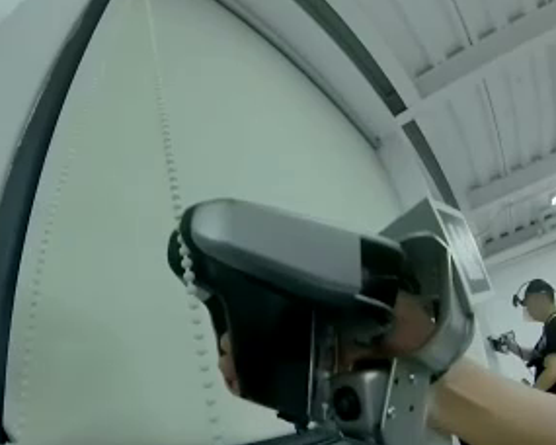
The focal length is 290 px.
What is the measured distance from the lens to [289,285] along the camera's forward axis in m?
0.115

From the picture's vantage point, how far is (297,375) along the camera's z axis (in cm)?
14.3

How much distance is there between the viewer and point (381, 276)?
136 mm

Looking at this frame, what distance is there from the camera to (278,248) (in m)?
0.116

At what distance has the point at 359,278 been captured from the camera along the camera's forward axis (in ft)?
0.397

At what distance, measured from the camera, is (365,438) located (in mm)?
111

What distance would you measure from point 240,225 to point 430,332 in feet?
0.318

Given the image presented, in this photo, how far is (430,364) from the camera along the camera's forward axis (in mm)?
124

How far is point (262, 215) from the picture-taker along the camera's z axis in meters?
0.120

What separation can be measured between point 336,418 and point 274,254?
9.0cm

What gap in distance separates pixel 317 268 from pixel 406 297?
5.5 cm

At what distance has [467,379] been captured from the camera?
0.156 m

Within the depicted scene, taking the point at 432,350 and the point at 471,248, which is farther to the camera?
the point at 471,248

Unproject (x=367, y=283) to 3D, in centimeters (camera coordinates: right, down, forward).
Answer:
(4.1, 2.6, 13.2)

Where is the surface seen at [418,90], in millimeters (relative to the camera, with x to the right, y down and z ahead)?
(808, -778, 1699)

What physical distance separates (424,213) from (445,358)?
75 mm

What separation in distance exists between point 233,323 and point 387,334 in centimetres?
7.6

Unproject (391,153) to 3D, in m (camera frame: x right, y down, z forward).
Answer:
(0.592, -0.376, 1.598)

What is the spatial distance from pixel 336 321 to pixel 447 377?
0.082m
